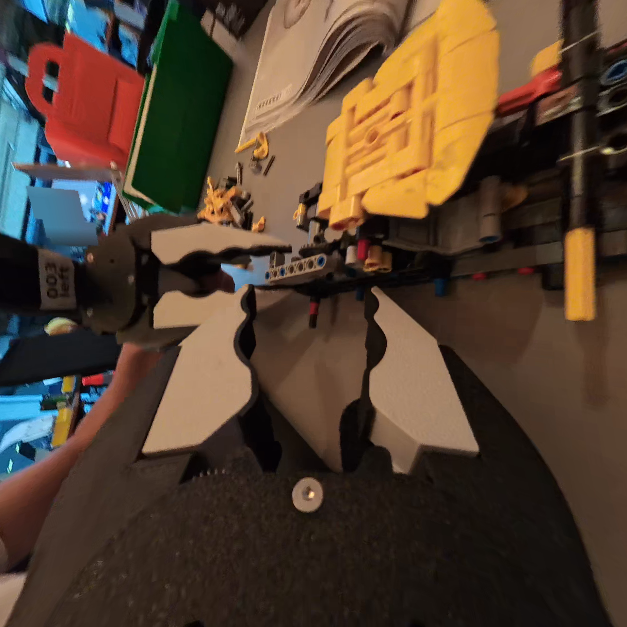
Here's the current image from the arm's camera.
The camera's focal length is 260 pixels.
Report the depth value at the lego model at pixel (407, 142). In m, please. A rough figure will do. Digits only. 0.08
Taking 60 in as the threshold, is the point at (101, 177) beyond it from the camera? No
